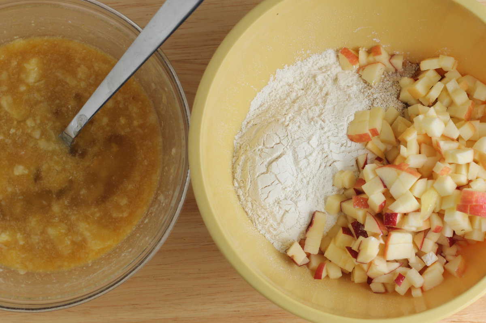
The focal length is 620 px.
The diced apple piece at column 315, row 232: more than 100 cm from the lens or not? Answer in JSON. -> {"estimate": false}
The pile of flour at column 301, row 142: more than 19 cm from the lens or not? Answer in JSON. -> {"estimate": true}
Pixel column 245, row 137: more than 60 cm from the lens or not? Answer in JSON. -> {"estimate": false}
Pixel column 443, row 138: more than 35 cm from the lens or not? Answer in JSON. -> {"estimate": true}
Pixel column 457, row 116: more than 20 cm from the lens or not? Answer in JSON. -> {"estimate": true}
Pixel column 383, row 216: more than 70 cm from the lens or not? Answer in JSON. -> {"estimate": false}
